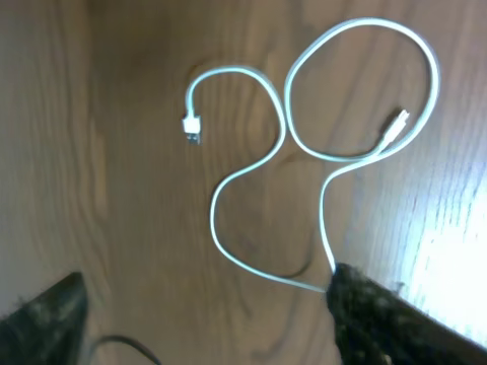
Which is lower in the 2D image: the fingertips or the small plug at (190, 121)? the fingertips
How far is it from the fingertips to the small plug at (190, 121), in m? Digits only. 0.241
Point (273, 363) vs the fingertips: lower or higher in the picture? lower
